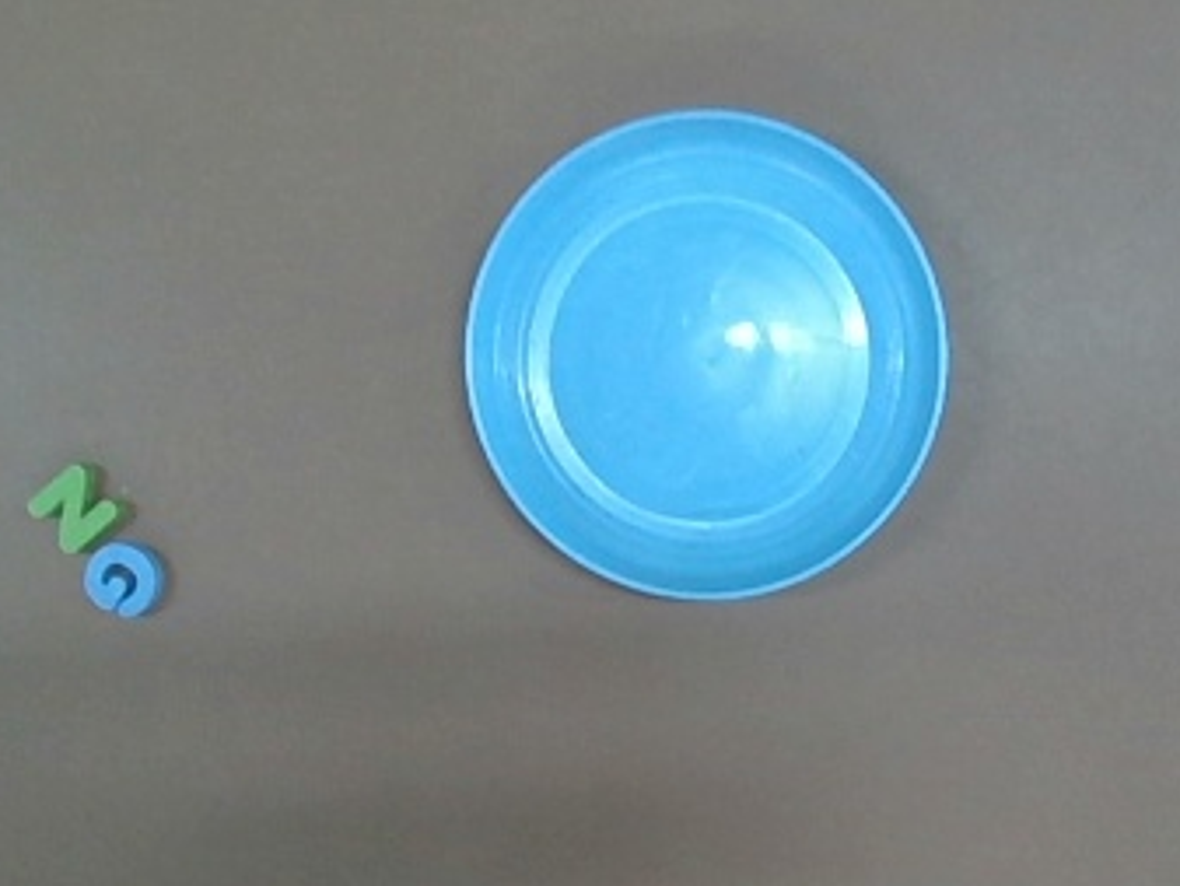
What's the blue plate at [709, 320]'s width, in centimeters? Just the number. 19.8
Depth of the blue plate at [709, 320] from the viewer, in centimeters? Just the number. 57.2
